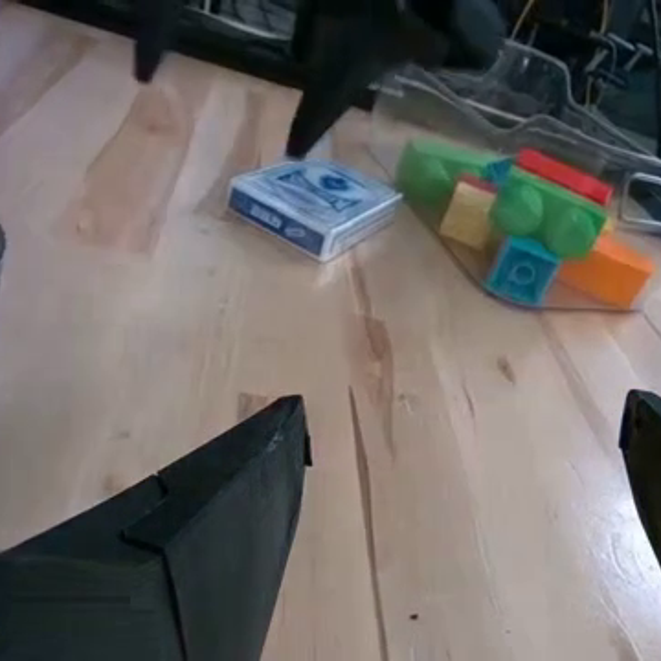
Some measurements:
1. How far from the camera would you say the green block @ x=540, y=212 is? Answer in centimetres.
34.5 centimetres
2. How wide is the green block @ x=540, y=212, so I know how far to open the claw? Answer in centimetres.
3.2 centimetres
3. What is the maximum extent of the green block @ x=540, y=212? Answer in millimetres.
62 millimetres
